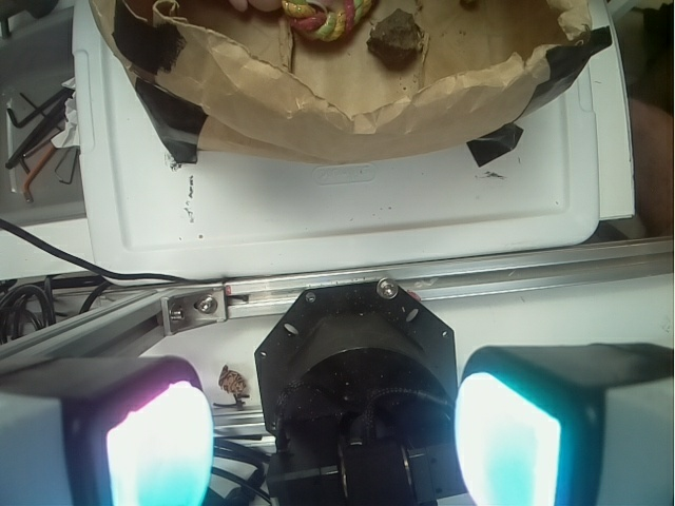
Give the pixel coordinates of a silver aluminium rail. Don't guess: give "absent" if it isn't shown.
(506, 275)
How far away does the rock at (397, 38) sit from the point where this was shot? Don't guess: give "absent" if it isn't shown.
24.6 cm
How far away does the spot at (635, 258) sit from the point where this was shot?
24.6 cm
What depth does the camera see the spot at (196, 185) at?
26.6 cm
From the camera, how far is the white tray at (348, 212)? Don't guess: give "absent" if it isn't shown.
25.9 cm
